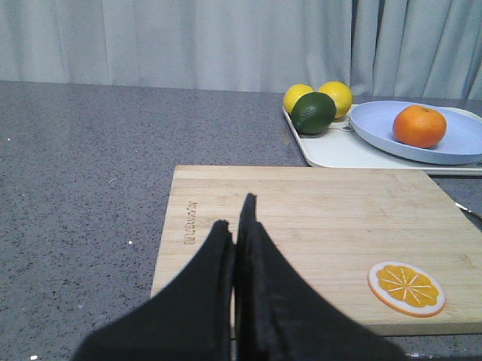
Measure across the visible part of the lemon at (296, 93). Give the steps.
Physical size ~ 5.5 cm
Edges: (284, 106), (305, 85)
Size in the image = sqrt((305 - 284)**2 + (106 - 85)**2) = 30 px
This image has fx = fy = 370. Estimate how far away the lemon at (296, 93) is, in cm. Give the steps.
Distance = focal length * physical size / size in the image = 370 * 5.5 / 30 = 67.8 cm
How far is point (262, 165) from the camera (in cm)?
52.5
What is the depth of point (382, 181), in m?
0.467
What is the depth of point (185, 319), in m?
0.065
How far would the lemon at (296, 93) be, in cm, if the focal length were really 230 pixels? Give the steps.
Distance = focal length * physical size / size in the image = 230 * 5.5 / 30 = 42.2 cm
